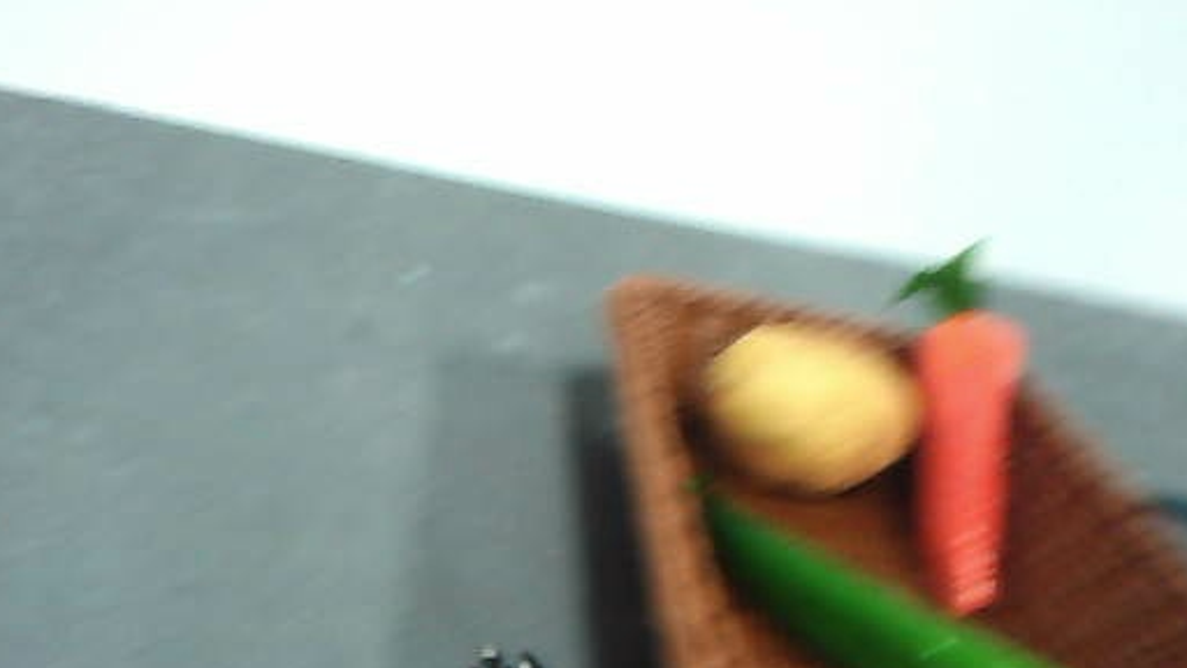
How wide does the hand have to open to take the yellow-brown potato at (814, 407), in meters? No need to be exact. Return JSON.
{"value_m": 0.09}

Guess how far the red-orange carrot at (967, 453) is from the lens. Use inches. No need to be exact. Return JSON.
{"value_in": 16}

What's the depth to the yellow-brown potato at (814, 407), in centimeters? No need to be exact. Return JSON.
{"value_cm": 40}

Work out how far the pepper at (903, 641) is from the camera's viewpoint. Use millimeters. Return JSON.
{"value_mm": 317}

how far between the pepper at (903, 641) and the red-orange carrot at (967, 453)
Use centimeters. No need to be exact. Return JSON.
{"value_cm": 13}

